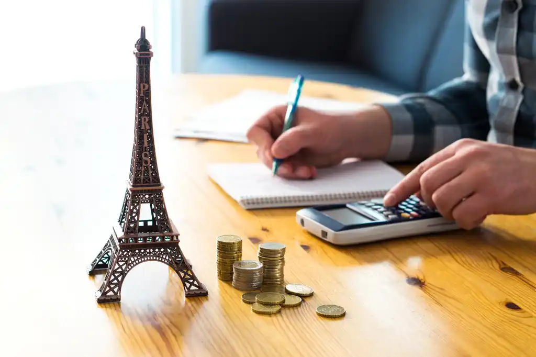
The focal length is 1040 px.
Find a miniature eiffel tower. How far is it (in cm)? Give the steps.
Position in the image: (139, 194)
Opposite edges: (120, 299), (143, 26)
Size in pixels = sqrt((143 - 120)^2 + (299 - 26)^2) = 274 px
Real size ≈ 24.5 cm
Distance from the camera = focal length * real size / size in pixels = 1040 * 24.5 / 274 = 93.0 cm
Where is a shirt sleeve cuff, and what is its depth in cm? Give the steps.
Position in the image: (400, 132)
Opposite edges: (397, 102), (402, 160)
Size in pixels = sqrt((402 - 397)^2 + (160 - 102)^2) = 58 px
Real size ≈ 7.5 cm
Distance from the camera = focal length * real size / size in pixels = 1040 * 7.5 / 58 = 134.5 cm
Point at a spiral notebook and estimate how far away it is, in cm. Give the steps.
Position in the image: (304, 192)
Opposite edges: (215, 182), (402, 178)
Size in pixels = sqrt((402 - 215)^2 + (182 - 178)^2) = 187 px
Real size ≈ 21.3 cm
Distance from the camera = focal length * real size / size in pixels = 1040 * 21.3 / 187 = 118.5 cm
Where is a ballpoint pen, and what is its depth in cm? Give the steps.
Position in the image: (290, 113)
Opposite edges: (274, 175), (299, 74)
Size in pixels = sqrt((299 - 274)^2 + (175 - 74)^2) = 104 px
Real size ≈ 12.8 cm
Distance from the camera = focal length * real size / size in pixels = 1040 * 12.8 / 104 = 128.0 cm
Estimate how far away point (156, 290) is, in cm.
92.3
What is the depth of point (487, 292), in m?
0.94
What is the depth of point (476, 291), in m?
0.94
